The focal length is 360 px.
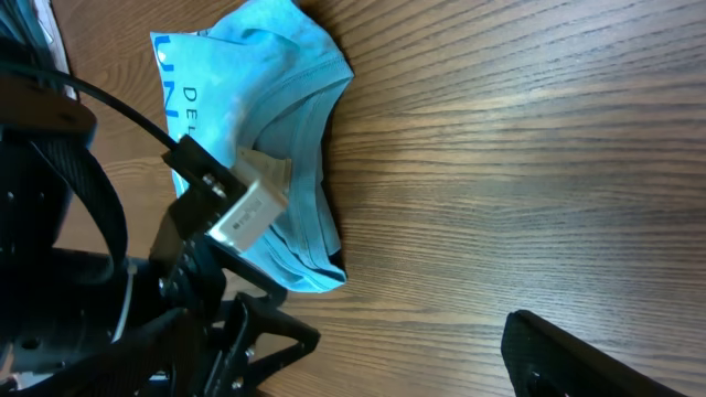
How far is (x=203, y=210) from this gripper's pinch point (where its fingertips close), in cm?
12.7

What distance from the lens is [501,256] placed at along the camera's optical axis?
0.254 metres

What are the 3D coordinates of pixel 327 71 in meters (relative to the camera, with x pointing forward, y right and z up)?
(0.275, -0.017, 0.097)

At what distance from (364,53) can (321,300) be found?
0.244 metres

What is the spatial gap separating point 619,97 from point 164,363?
9.35 inches

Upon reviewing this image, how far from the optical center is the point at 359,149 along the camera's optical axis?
294 millimetres

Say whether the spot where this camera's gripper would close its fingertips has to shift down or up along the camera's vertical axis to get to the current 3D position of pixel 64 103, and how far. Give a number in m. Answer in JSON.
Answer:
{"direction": "up", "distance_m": 0.074}

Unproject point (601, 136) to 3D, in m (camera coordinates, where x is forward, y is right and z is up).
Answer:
(0.201, 0.143, 0.035)

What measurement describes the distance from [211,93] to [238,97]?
3.8 cm

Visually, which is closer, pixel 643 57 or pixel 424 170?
pixel 643 57

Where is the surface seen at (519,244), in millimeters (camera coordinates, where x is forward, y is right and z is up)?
(245, 117, -32)

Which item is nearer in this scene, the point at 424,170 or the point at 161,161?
the point at 424,170

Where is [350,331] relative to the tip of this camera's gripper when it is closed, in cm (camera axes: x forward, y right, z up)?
(26.9, 0.1, -10.2)

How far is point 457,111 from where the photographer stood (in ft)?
0.794

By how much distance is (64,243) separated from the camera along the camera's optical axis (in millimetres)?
807

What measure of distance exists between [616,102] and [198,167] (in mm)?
232

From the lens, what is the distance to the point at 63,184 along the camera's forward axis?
0.463 feet

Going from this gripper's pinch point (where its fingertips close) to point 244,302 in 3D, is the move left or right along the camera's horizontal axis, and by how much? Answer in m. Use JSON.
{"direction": "left", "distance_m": 0.056}

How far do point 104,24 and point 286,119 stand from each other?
34.0 centimetres

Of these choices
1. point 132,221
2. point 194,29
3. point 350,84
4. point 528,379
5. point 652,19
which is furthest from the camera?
point 132,221

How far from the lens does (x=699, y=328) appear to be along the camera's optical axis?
20.2 cm

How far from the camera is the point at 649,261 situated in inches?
8.13

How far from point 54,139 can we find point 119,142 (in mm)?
456

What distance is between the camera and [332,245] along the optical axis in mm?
318

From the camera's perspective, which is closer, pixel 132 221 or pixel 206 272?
pixel 206 272

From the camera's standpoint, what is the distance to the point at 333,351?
38.7 cm

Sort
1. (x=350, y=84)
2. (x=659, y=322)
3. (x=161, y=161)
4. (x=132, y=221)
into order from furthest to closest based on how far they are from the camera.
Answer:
1. (x=132, y=221)
2. (x=161, y=161)
3. (x=350, y=84)
4. (x=659, y=322)
